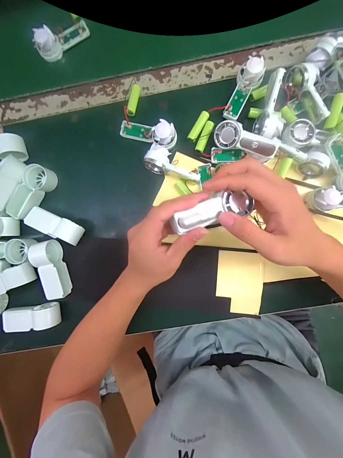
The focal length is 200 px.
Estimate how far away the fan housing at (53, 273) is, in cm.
32.7
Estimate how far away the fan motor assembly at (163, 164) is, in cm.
31.9
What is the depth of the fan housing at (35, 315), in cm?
33.9
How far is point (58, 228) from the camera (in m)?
0.32
